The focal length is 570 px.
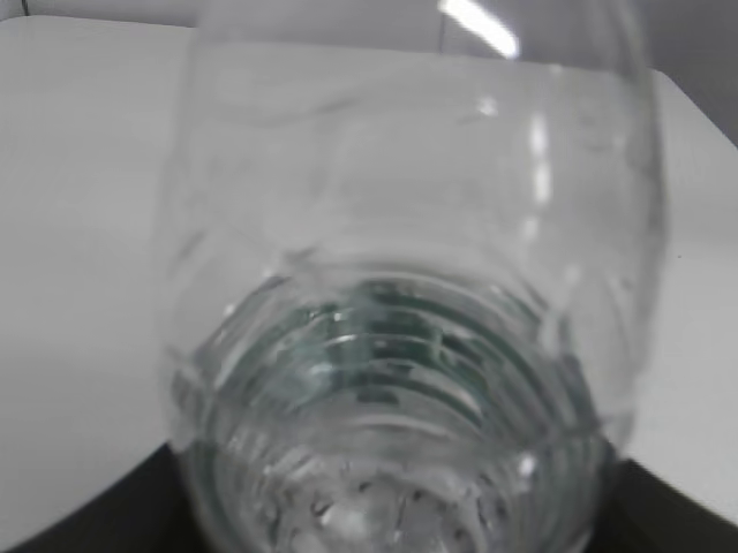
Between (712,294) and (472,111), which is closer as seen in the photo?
(712,294)

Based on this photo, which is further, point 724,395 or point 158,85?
point 158,85

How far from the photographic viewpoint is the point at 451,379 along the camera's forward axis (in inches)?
6.97

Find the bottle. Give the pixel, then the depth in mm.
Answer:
[405, 323], 197 mm

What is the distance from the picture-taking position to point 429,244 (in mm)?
274

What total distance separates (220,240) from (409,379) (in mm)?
139

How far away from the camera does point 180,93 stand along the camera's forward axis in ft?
1.386

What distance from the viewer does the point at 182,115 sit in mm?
386

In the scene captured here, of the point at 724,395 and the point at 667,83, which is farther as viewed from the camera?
the point at 667,83

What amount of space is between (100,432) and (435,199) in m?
0.195

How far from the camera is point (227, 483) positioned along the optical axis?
9.9 centimetres

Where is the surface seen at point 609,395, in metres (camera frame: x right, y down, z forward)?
(0.086, 0.049, 0.204)

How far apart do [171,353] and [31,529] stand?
2.84 inches

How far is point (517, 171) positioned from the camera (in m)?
0.340

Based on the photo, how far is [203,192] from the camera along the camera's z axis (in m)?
0.308

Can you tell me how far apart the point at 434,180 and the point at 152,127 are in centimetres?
19.3

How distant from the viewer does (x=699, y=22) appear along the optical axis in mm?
502

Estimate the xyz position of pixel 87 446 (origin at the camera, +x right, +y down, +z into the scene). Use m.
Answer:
(-0.087, 0.059, 0.178)
